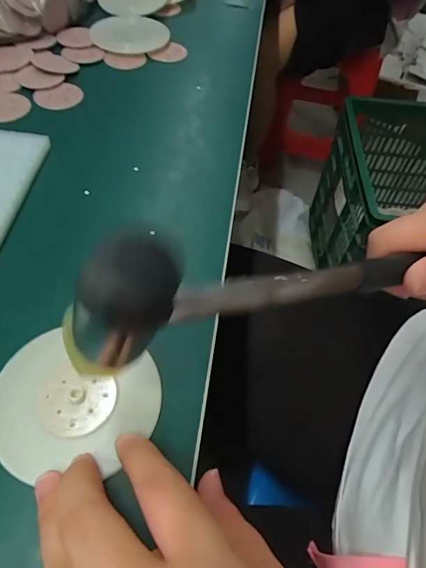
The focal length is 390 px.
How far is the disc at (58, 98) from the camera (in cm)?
36.8
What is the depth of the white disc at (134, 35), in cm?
45.0
